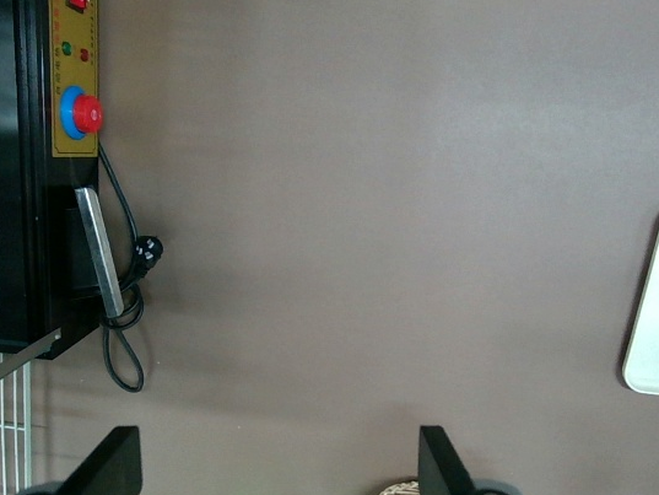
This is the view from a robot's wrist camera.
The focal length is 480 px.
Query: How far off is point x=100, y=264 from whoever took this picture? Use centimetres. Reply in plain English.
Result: The estimated depth of point x=100, y=264 from the camera is 51.5 centimetres.
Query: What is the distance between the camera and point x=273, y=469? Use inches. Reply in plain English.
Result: Relative to the camera, point x=273, y=469 sits at a depth of 26.4 inches.
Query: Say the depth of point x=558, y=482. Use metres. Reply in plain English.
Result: Measured from the camera, point x=558, y=482 is 0.655 metres away.
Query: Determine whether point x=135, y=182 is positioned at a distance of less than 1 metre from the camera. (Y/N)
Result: Y
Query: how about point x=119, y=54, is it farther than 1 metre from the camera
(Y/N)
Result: N
